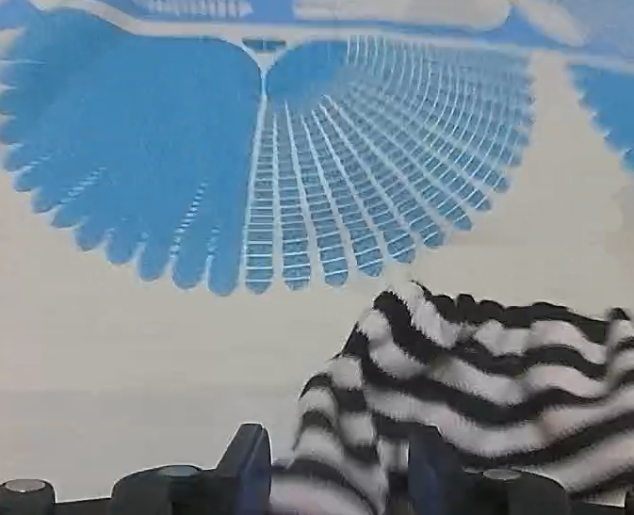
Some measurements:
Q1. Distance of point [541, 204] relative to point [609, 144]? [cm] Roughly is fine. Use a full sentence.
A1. The 3D distance between point [609, 144] and point [541, 204] comes to 6 centimeters.

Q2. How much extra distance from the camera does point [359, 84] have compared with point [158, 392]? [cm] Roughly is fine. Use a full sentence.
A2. The depth gap between point [158, 392] and the farther point [359, 84] is 10 centimeters.

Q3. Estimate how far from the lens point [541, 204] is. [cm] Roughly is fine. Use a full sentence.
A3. The camera is separated from point [541, 204] by 29 centimeters.

